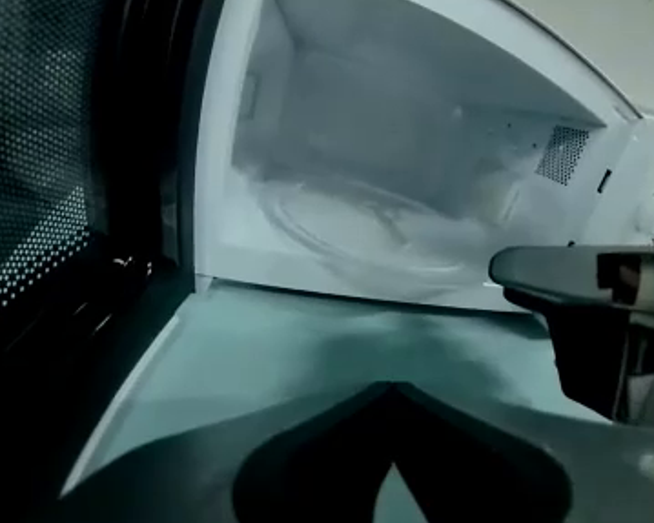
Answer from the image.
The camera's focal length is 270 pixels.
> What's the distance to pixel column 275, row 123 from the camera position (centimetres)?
The depth is 36 centimetres.
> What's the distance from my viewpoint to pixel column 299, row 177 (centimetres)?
Depth: 36 centimetres.
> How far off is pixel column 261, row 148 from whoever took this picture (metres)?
Depth: 0.35 metres.
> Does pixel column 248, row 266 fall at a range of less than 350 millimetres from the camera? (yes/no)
yes
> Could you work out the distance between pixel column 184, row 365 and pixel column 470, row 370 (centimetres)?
20 centimetres
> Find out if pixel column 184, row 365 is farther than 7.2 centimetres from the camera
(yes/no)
yes
